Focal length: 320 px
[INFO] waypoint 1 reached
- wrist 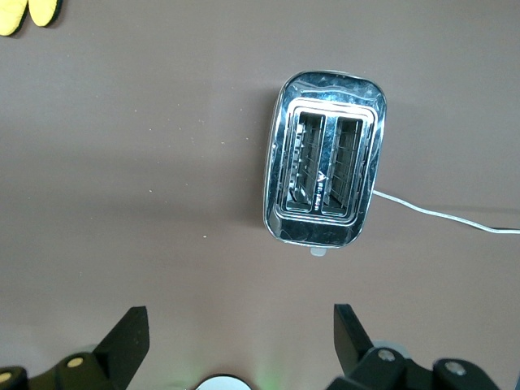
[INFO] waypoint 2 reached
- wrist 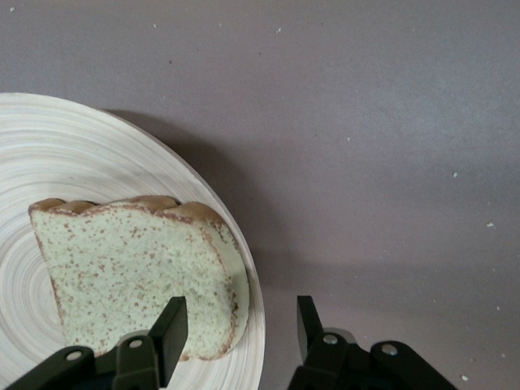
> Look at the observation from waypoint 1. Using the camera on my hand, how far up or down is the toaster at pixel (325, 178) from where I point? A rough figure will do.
You need 5 centimetres up.
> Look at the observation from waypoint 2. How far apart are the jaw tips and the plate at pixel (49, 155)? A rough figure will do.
It's 16 centimetres.
